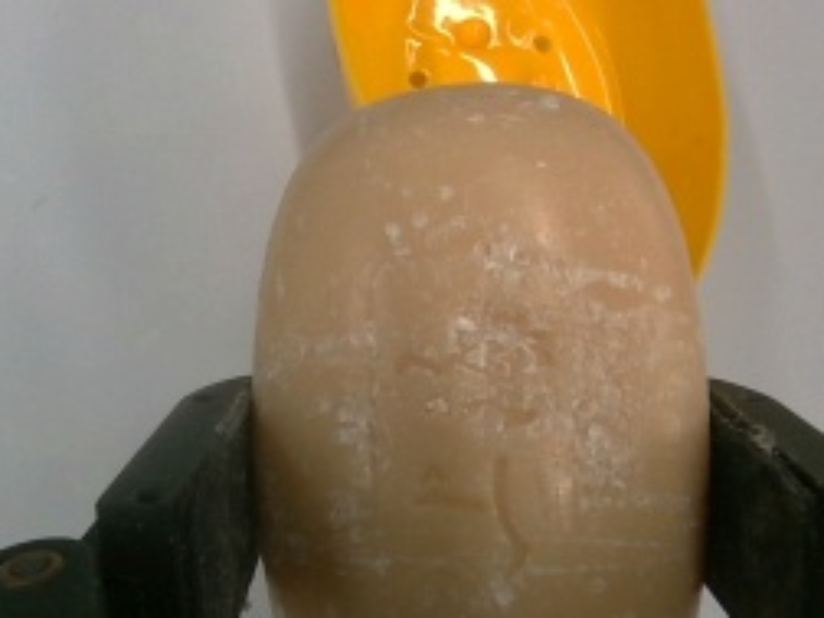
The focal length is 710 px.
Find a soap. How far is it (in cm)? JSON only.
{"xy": [479, 416], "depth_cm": 7.2}
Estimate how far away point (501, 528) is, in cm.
7.2
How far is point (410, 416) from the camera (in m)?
0.07
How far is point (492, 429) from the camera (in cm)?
7.2
